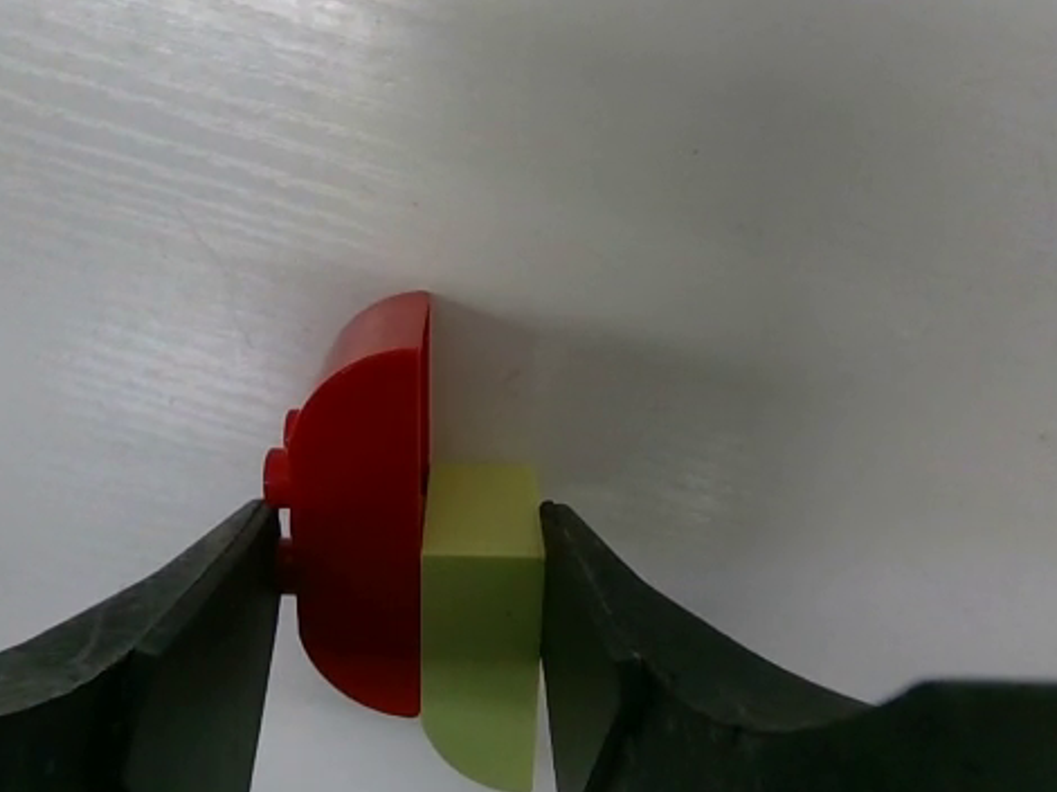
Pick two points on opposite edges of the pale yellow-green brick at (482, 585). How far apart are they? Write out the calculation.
Real span ≈ 5.4 cm
Opposite edges: (482, 464), (482, 784)
Span in the image = 784 - 464 = 320 px
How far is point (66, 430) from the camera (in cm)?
16.2
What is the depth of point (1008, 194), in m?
0.139
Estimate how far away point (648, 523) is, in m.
0.164
